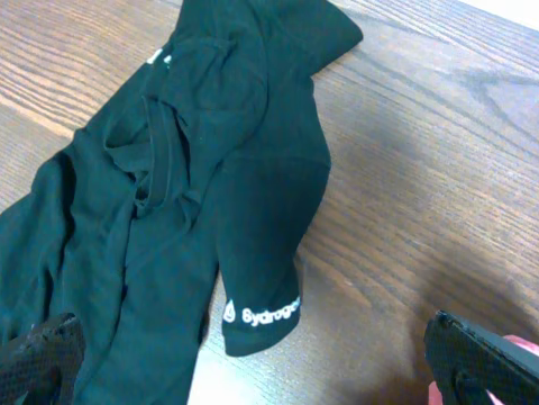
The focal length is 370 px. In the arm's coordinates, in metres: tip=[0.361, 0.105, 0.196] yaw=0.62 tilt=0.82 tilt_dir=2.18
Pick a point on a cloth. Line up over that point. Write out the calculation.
Cloth: at (177, 192)
Where the gripper would land: (250, 337)
Error right in the image ≈ -0.062 m
Error up in the image ≈ 0.111 m
Image right, in the arm's axes = (cos(yaw), sin(yaw)) = (cos(0.62), sin(0.62)) = (0.814, 0.581)
Image up, in the arm's axes = (-sin(yaw), cos(yaw)) = (-0.581, 0.814)
Move = error right × image right + error up × image up = -0.062 × (0.814, 0.581) + 0.111 × (-0.581, 0.814) = (-0.115, 0.054) m
Goal = tip + move = (0.361, 0.105) + (-0.115, 0.054) = (0.246, 0.159) m
Distance to move = √((-0.115)² + 0.054²) = 0.127 m
Already lined up (within 0.02 m)? 0.127 ≥ 0.02, so no
